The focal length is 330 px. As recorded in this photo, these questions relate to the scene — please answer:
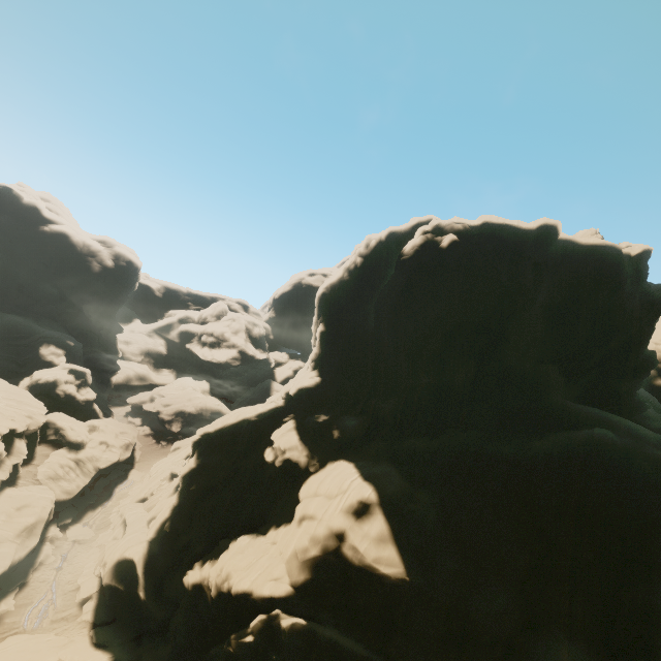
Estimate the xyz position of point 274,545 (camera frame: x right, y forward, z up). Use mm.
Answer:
(-4274, 25094, -16350)

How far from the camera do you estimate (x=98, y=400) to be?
5556 centimetres

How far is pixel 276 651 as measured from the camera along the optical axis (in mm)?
20172

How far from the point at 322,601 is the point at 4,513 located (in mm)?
31266

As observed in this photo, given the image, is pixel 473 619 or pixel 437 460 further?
pixel 437 460

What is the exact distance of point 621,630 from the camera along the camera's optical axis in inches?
761

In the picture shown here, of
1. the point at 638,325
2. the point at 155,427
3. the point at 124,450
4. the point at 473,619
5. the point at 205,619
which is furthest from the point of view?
the point at 155,427

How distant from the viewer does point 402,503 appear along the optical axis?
2453 cm

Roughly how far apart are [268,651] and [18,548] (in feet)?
86.5

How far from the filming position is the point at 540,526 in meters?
23.9

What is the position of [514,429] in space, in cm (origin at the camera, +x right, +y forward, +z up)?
(1658, 2972, -887)

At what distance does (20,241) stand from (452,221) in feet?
256

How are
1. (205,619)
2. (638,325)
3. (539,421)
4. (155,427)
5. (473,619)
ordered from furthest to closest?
(155,427) → (638,325) → (539,421) → (205,619) → (473,619)

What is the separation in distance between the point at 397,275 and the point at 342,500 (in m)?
19.9

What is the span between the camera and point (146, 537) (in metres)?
32.3

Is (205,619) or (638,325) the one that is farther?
(638,325)

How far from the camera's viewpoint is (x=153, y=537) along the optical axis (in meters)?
30.8

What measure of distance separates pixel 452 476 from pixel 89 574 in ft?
117

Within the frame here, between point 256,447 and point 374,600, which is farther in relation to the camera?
point 256,447

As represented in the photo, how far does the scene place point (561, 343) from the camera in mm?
32531

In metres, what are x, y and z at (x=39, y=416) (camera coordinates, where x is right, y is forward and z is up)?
(-36.29, 41.25, -10.76)

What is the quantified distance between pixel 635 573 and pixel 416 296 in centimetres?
2368

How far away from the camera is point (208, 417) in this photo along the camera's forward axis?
67.9 metres
